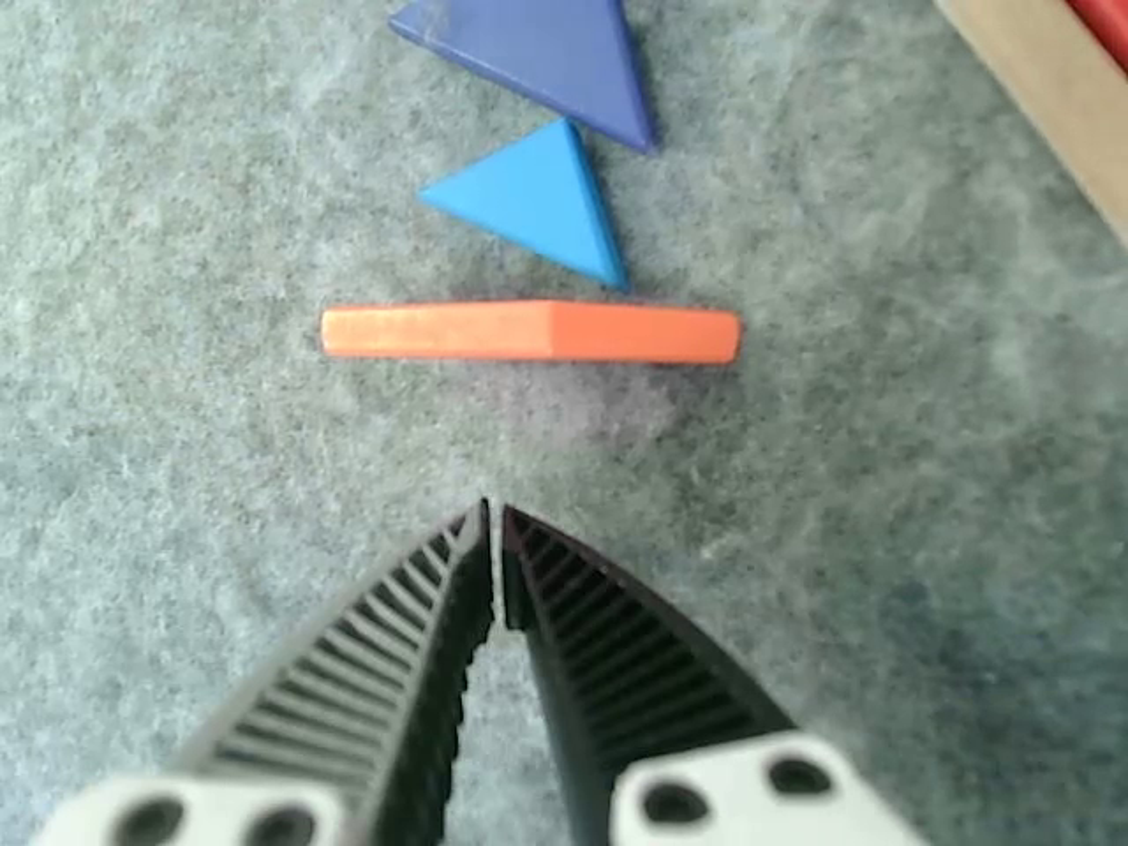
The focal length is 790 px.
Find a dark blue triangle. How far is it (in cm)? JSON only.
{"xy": [538, 53], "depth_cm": 16.6}
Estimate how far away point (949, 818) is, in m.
0.143
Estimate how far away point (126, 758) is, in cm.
21.2
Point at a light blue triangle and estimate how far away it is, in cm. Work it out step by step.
Position in the image: (533, 198)
Endpoints: (521, 245), (574, 130)
Size in pixels = √((574 − 521)² + (245 − 130)²) = 127 px
Physical size ≈ 2.6 cm
Distance = focal length × physical size ÷ size in pixels = 790 × 2.6 ÷ 127 = 16.2 cm
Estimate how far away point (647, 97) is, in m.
0.166
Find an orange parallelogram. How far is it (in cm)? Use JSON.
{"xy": [531, 333], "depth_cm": 13.7}
